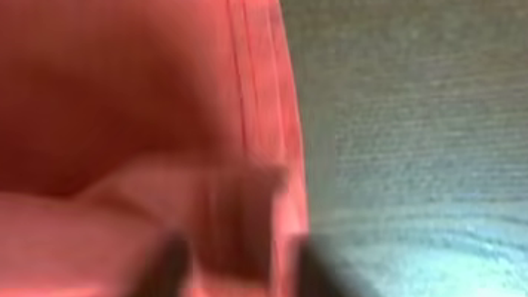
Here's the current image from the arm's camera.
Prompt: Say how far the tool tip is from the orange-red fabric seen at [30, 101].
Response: 5.3 inches

